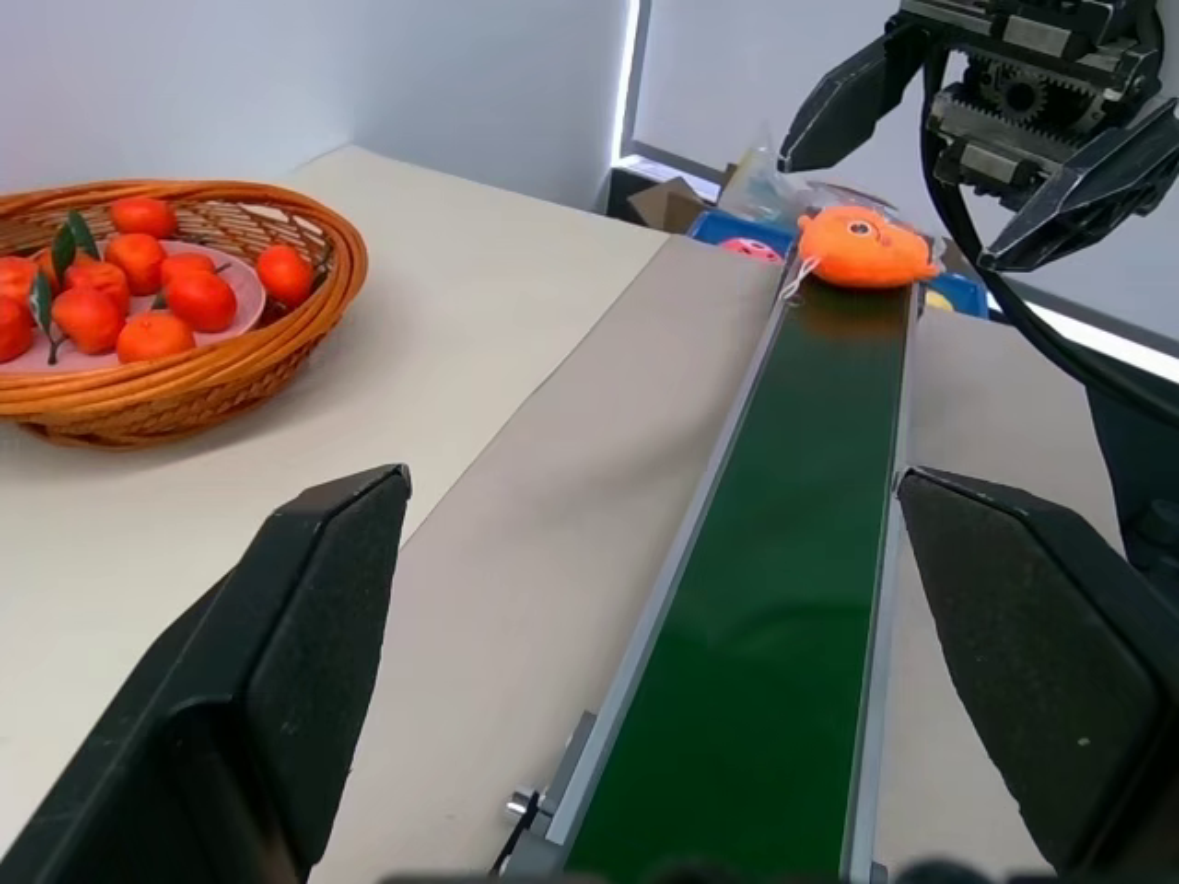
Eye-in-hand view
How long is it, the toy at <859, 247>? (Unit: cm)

It's 9.2cm long.

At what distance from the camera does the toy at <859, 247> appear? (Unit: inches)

About 19.5in.

